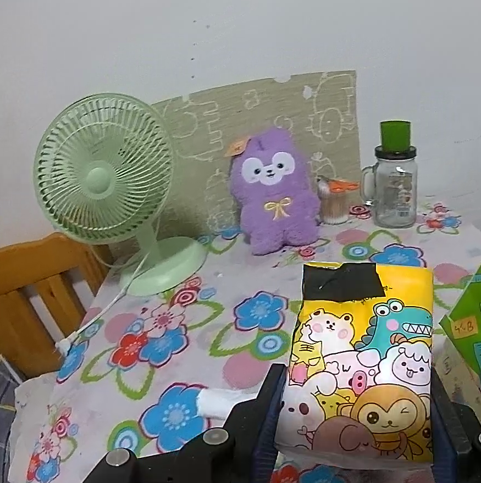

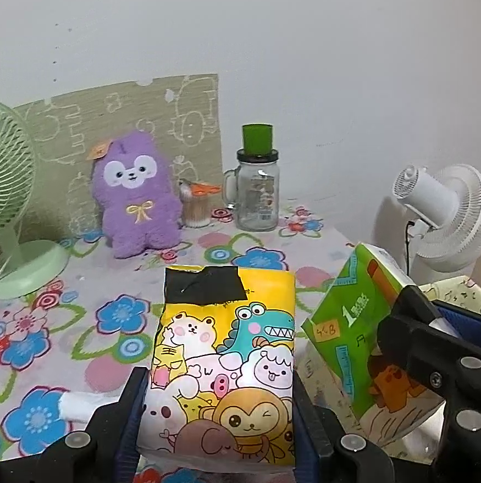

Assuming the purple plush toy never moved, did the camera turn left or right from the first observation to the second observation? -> right
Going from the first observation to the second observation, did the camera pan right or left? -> right
